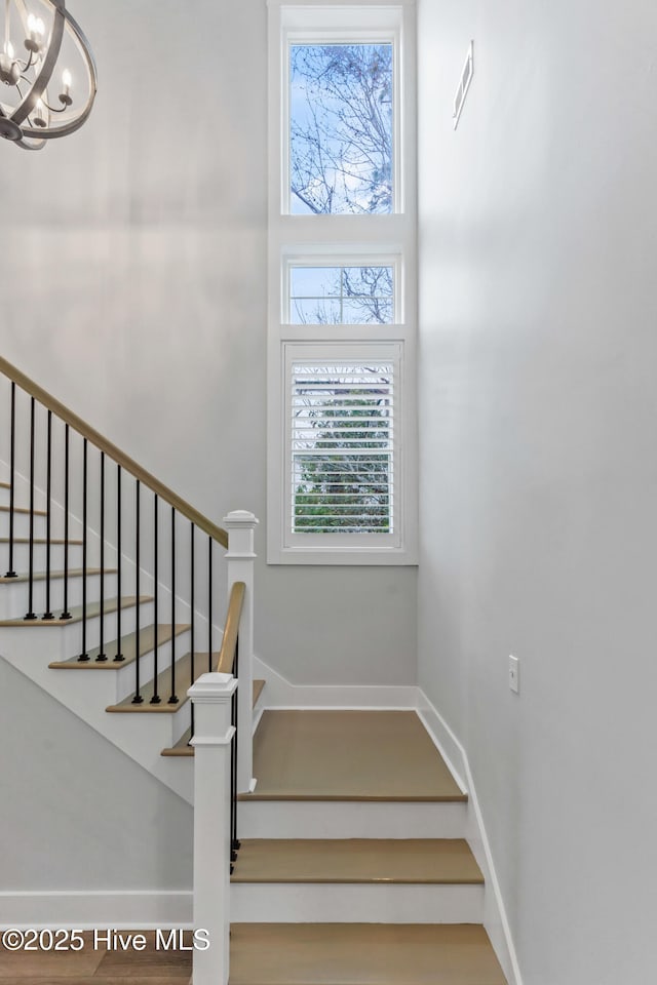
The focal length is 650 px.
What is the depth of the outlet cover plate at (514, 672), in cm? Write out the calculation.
Opposite edges: (514, 656), (514, 694)
True span ≈ 11.9 cm
Span in the image = 694 - 656 = 38 px
Distance from the camera = focal length * true span / span in the image = 650 * 11.9 / 38 = 203.6 cm
